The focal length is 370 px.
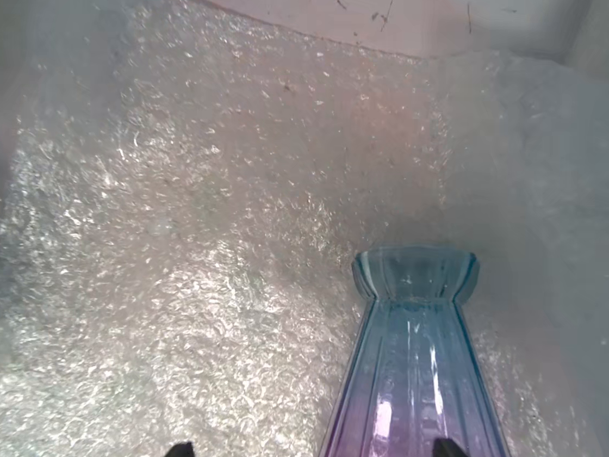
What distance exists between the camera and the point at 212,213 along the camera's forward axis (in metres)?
0.219

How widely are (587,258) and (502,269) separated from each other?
0.053 metres

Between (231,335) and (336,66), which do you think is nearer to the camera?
(231,335)

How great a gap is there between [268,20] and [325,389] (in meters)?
0.212

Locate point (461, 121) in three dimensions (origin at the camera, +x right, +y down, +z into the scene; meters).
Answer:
(0.097, -0.061, 0.230)

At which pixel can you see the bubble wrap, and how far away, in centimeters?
(172,276), 21.4 centimeters

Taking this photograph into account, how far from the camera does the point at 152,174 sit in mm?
222

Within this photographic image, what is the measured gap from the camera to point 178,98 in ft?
0.746

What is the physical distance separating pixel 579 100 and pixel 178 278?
0.877ft

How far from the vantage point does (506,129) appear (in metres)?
0.230

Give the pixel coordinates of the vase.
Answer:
(409, 362)

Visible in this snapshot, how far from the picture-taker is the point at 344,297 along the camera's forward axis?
0.705 feet

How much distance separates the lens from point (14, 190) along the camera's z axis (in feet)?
0.720

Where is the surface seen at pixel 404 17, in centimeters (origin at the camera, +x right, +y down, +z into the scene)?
(6.3, -12.3, 23.7)

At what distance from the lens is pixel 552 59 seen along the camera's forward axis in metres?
0.237

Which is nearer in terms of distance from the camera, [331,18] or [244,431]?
[244,431]

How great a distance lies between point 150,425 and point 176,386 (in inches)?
1.01

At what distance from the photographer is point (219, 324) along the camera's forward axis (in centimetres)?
21.1
